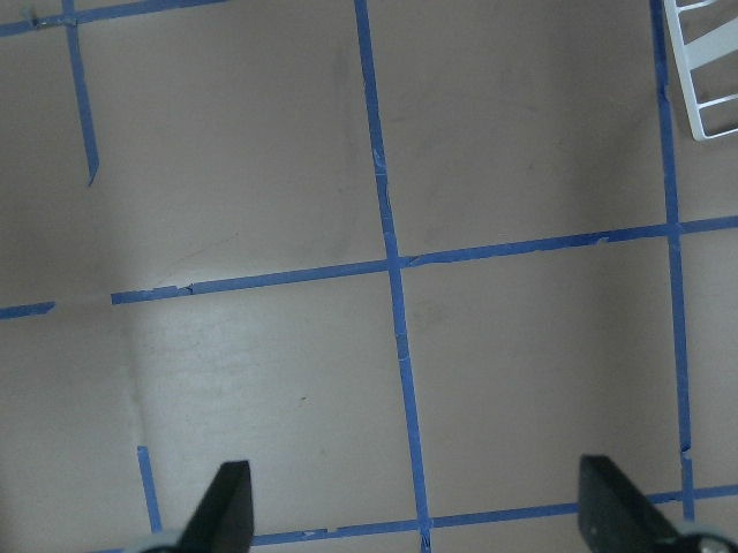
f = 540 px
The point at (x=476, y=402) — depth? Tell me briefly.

The point at (x=476, y=402) sits about 47.6 centimetres away.

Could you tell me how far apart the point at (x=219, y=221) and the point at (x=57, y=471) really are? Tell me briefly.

roughly 28.0 centimetres

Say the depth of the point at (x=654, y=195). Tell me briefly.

Roughly 45.1 centimetres.

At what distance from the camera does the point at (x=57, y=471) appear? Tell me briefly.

49.3 centimetres from the camera.

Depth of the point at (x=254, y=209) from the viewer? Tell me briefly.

Close to 46.1 centimetres.

